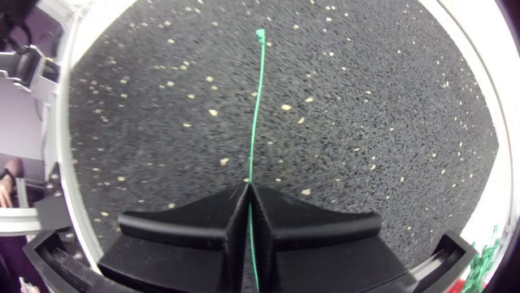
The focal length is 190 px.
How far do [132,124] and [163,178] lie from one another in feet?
0.23

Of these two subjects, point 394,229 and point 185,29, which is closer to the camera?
point 394,229

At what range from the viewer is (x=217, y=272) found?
36 millimetres

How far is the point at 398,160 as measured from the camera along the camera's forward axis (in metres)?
0.12

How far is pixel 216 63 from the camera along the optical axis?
15.9 cm

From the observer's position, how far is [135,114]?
0.545ft

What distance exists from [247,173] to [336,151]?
70 mm

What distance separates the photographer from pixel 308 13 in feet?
0.51

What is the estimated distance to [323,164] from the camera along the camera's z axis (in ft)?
0.43

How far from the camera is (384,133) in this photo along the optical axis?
125mm

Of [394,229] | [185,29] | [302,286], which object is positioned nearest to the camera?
[302,286]

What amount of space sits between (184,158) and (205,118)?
38 mm

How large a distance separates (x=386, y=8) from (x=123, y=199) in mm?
378

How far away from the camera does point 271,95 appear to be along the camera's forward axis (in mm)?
146

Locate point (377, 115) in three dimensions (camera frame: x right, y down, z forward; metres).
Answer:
(0.104, -0.018, 0.128)

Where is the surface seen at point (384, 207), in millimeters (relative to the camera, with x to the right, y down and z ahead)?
(109, 57, 115)

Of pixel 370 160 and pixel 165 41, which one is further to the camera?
pixel 165 41

